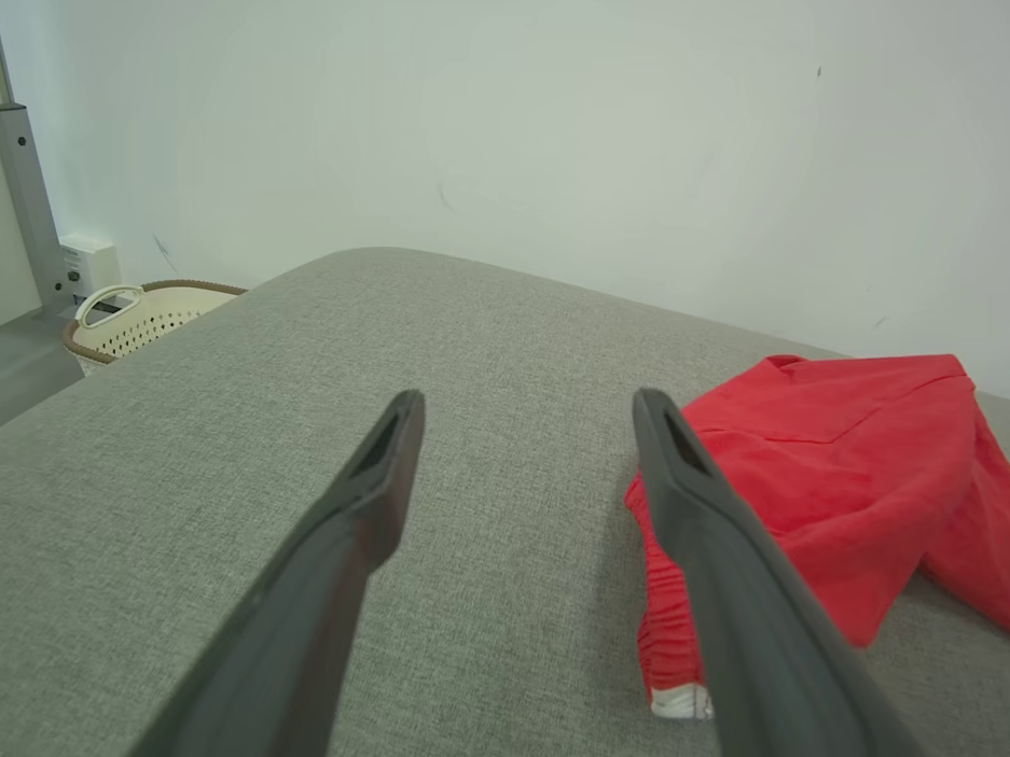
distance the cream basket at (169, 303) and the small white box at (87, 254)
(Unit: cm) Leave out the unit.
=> 14.3
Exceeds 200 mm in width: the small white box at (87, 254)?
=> no
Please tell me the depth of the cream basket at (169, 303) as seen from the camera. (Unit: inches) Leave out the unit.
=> 30.2
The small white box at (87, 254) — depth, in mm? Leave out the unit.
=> 760
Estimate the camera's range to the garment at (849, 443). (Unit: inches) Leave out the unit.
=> 9.1
